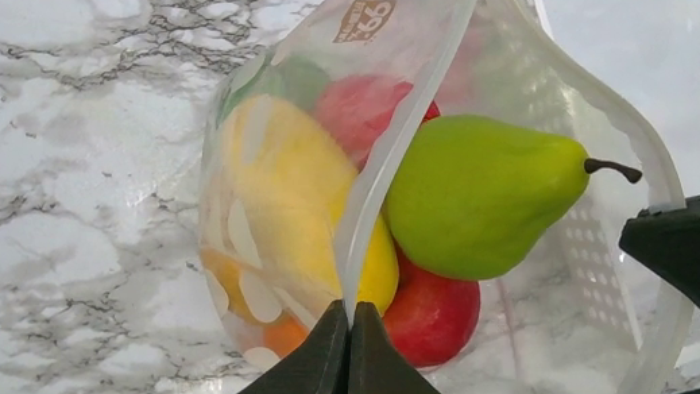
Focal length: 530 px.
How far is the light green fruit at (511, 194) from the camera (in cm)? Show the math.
True span ≈ 6.2 cm
Edge pixels: (491, 277), (528, 129)
Apparent span = sqrt((528 - 491)^2 + (277 - 129)^2) = 153 px
Depth = focal length * true span / apparent span = 530 * 6.2 / 153 = 21.5 cm
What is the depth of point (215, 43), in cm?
35.7
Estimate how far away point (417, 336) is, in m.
0.256
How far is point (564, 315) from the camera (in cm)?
39.8
